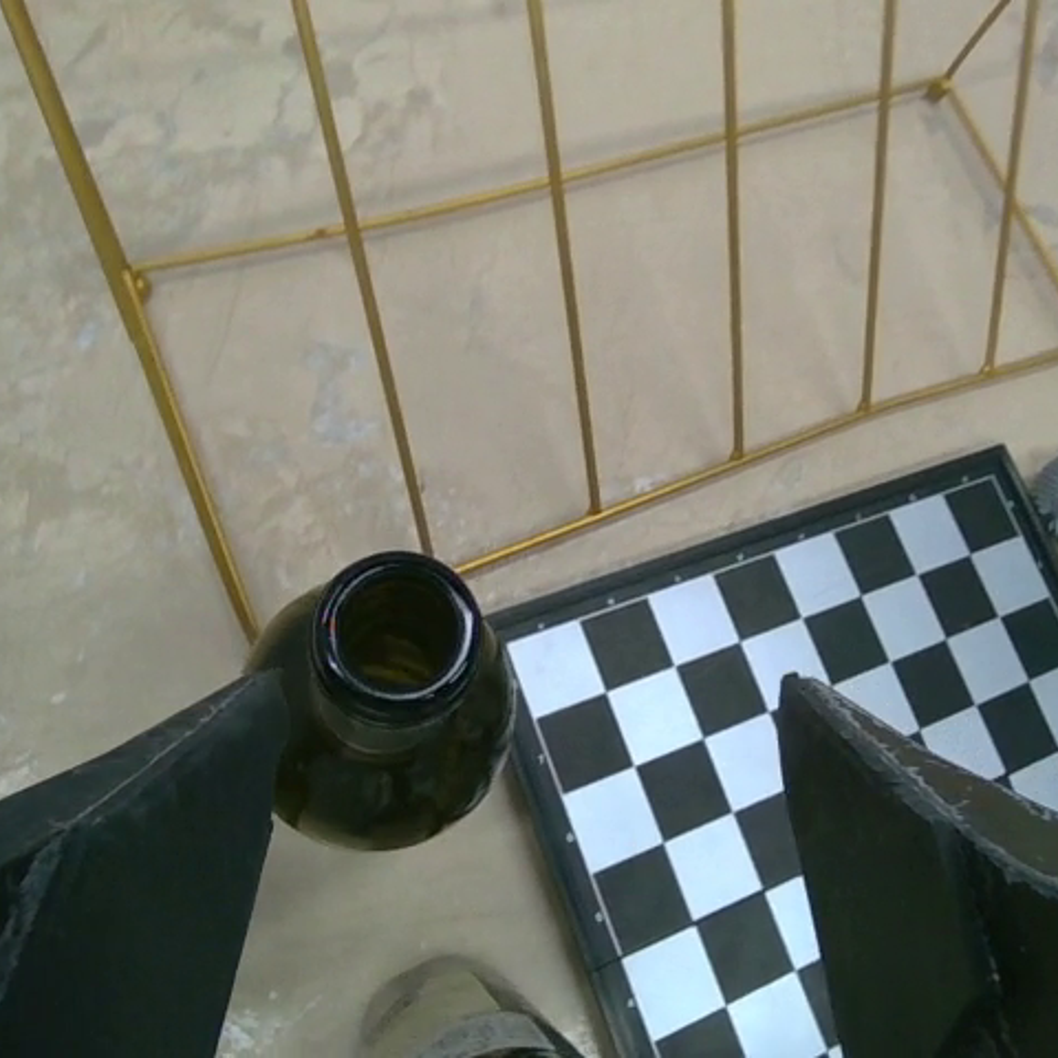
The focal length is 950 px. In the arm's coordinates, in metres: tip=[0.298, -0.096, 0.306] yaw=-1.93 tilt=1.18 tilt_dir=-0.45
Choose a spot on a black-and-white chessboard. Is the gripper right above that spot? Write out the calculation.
Black-and-white chessboard: pixel (893, 594)
Spot straight below the gripper: (466, 755)
Offset right in the image ≈ 0.232 m
Offset up in the image ≈ 0.103 m
Image right, in the arm's axes = (cos(yaw), sin(yaw)) = (cos(-1.93), sin(-1.93)) = (-0.352, -0.936)
Image up, in the arm's axes = (-sin(yaw), cos(yaw)) = (0.936, -0.352)
Move = offset right × image right + offset up × image up = 0.232 × (-0.352, -0.936) + 0.103 × (0.936, -0.352) = (0.015, -0.253) m
New position = tip + move = (0.298, -0.096) + (0.015, -0.253) = (0.313, -0.349) m
Length of the move = √(0.015² + (-0.253)²) = 0.253 m
Lined up (within 0.02 m)? 0.253 ≥ 0.02, so no
